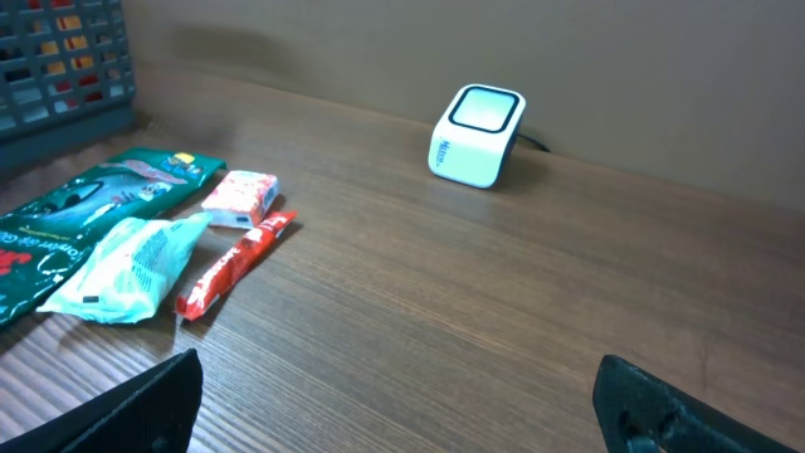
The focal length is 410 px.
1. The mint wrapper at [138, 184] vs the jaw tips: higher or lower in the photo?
higher
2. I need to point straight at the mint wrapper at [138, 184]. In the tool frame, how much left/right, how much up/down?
10.9 in left; 2.6 in down
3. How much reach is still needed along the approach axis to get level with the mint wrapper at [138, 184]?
13.1 in
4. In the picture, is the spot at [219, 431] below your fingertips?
yes
